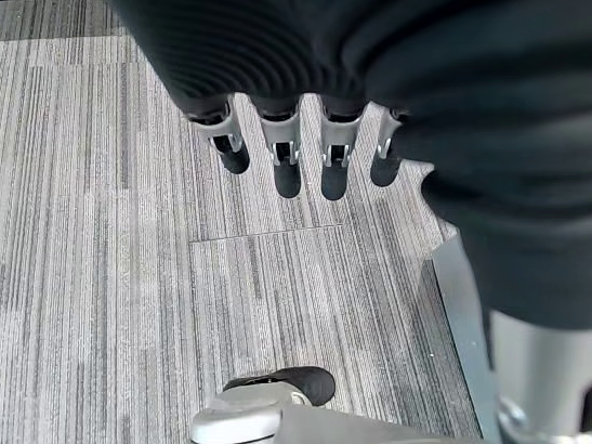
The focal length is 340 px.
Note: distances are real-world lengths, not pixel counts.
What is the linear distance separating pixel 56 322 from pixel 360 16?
0.642m

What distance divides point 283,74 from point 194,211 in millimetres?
564

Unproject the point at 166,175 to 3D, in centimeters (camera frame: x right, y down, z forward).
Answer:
(-23.4, -8.2, 63.8)

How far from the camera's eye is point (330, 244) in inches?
23.96

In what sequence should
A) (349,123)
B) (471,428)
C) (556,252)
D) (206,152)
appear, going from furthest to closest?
1. (206,152)
2. (471,428)
3. (349,123)
4. (556,252)

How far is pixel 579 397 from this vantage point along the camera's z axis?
6.8cm

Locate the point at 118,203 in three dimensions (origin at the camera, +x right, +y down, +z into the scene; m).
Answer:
(-0.307, -0.031, 0.614)

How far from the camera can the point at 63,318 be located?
1.782 ft

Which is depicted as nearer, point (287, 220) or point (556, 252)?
point (556, 252)

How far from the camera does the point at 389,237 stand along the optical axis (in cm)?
62.0

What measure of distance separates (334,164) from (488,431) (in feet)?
1.875

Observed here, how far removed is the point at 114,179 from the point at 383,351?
1.824 feet

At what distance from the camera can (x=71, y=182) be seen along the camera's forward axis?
622 mm

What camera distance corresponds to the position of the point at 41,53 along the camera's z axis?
0.707 m

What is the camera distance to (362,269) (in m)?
0.596

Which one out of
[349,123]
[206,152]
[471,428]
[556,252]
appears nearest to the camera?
[556,252]

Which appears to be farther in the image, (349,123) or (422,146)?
(349,123)

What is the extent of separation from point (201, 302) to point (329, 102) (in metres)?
0.505

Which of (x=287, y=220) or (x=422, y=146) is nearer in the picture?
(x=422, y=146)

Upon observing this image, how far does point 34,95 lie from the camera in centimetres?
67.4

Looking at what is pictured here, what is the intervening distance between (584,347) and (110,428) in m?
0.608

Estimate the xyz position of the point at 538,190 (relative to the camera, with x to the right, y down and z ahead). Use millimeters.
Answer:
(39, -5, 53)

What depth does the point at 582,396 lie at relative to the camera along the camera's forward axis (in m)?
0.068
